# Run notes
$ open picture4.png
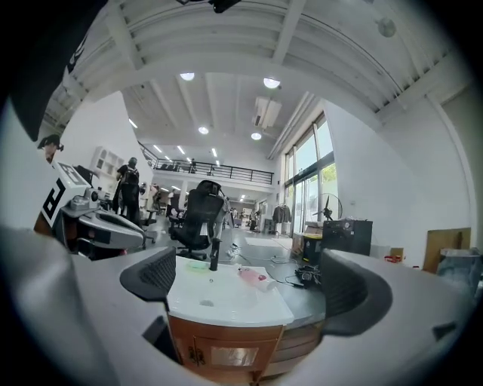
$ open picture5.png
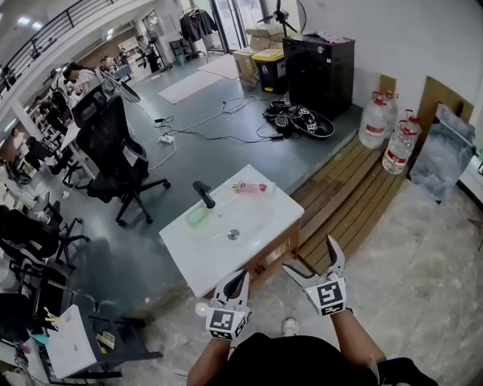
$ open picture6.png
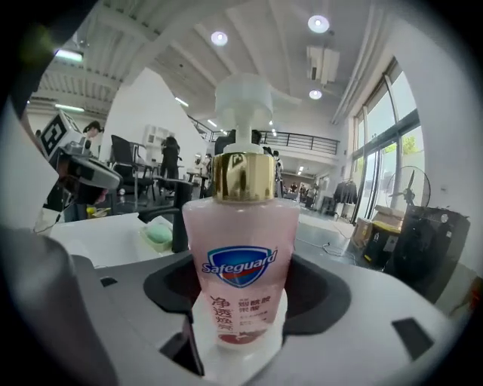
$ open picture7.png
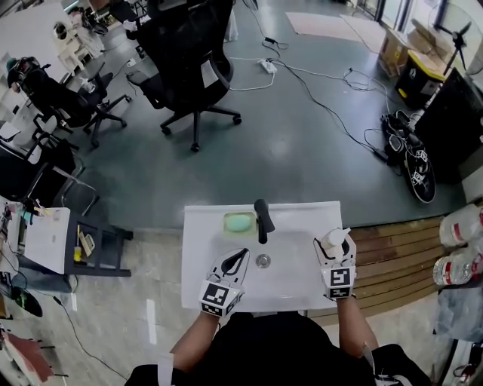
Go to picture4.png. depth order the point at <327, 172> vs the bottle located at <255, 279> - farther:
point at <327, 172>
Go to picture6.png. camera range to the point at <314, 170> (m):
6.3
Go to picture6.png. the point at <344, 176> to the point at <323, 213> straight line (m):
1.9
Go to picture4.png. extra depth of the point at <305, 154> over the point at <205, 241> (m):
3.2
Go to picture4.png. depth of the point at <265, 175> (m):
7.7
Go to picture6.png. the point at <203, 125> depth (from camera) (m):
7.6
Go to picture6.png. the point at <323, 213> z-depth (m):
4.6
